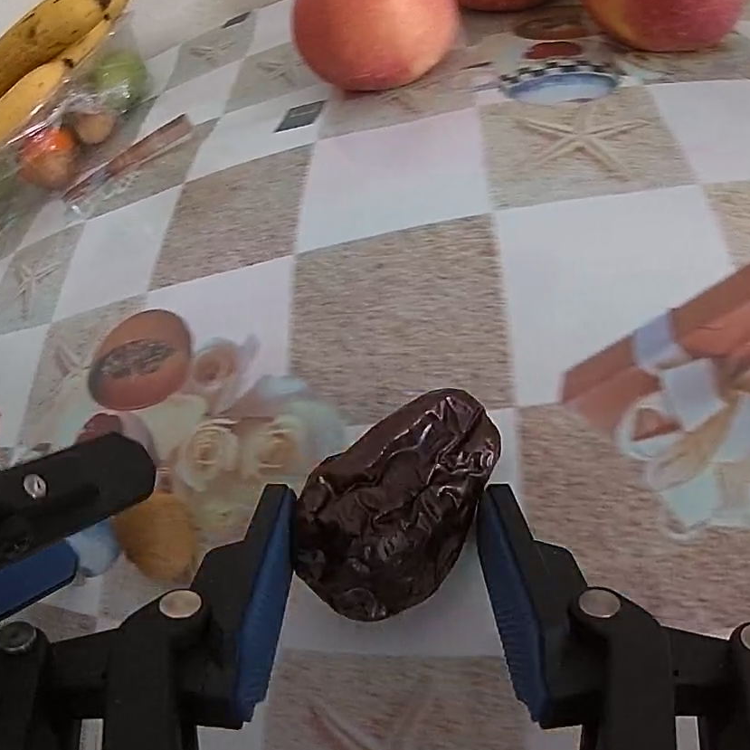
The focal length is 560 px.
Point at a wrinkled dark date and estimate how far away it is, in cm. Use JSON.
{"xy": [382, 517], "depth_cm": 10.4}
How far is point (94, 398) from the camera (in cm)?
18.7
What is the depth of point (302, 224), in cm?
18.7
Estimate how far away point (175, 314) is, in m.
0.190
